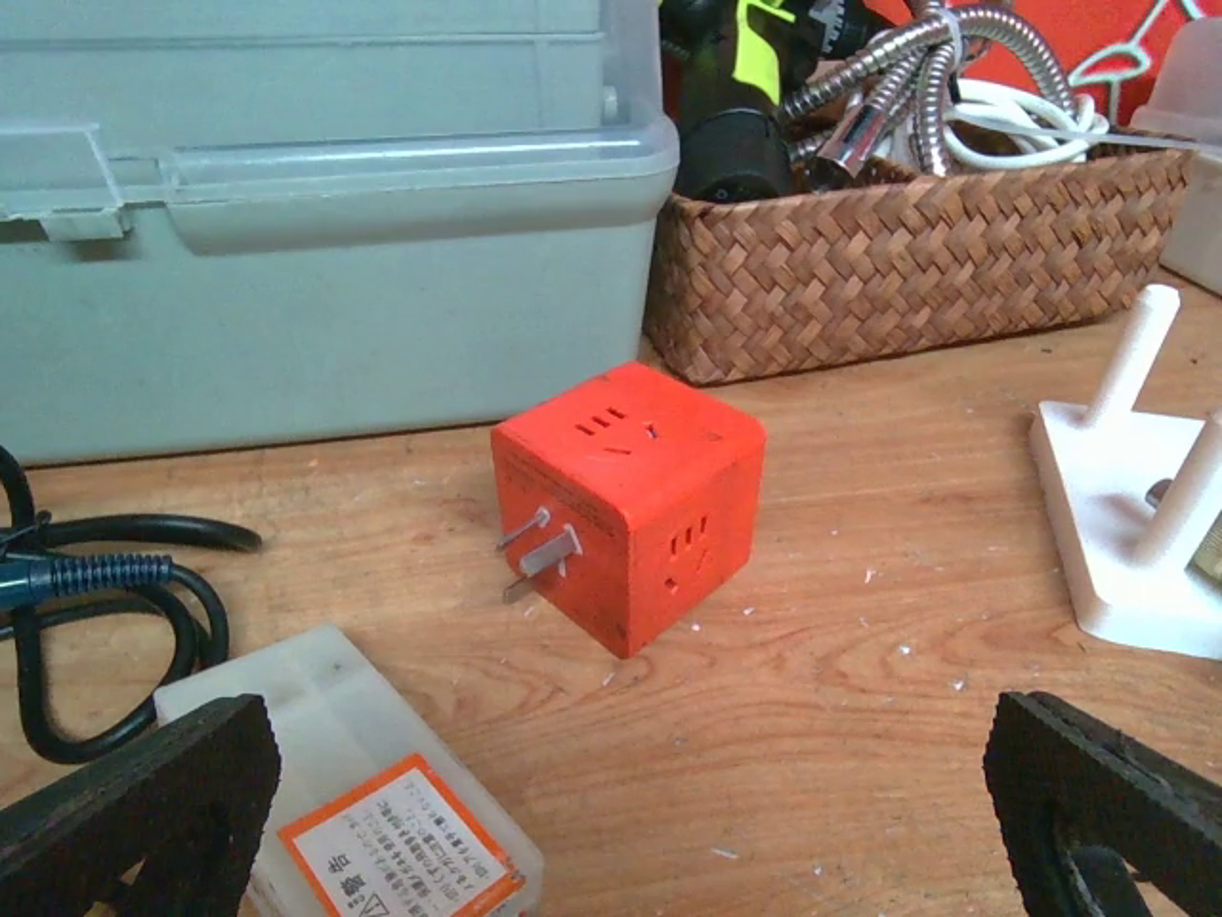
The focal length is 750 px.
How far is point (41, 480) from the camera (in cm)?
29.3
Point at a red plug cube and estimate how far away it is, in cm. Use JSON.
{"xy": [631, 501], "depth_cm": 19.3}
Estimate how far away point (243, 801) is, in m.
0.089
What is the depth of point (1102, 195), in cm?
34.0
